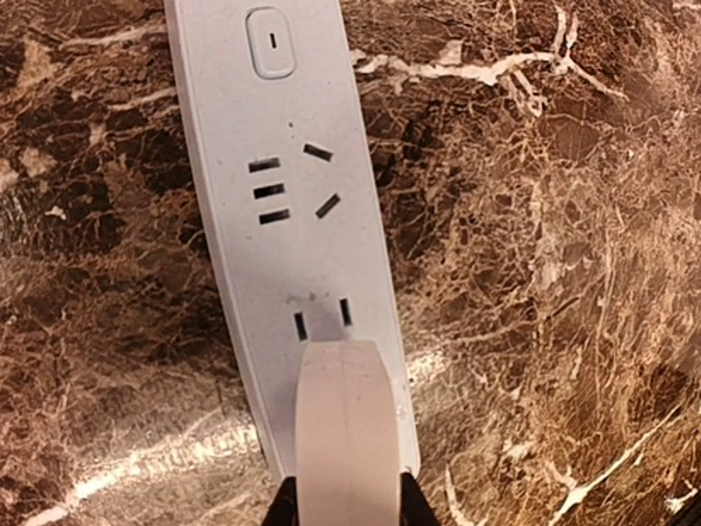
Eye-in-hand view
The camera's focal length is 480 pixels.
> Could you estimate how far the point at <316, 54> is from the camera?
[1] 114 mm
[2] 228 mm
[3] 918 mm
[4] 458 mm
1
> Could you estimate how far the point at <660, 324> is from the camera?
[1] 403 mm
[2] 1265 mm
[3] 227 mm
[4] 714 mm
3
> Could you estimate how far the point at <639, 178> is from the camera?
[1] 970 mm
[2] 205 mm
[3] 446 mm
2
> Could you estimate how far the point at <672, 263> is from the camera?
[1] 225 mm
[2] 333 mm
1
